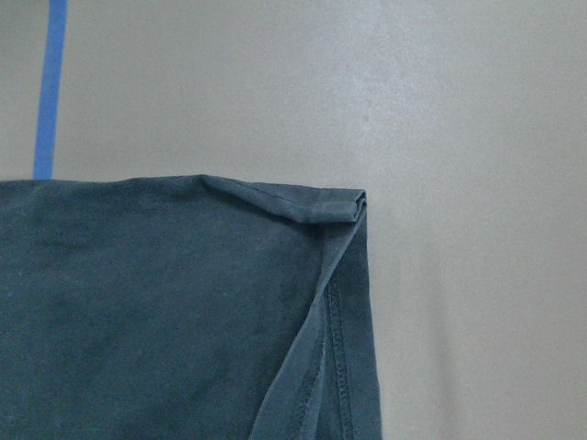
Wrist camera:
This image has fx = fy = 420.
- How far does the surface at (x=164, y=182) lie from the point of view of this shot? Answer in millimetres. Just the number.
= 214
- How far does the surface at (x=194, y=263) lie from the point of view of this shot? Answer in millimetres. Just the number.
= 205
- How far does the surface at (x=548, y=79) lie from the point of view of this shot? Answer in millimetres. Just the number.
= 243
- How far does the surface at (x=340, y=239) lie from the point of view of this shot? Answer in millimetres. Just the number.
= 209
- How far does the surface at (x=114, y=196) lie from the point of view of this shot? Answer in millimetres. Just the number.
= 212
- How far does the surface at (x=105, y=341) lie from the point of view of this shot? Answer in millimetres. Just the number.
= 193
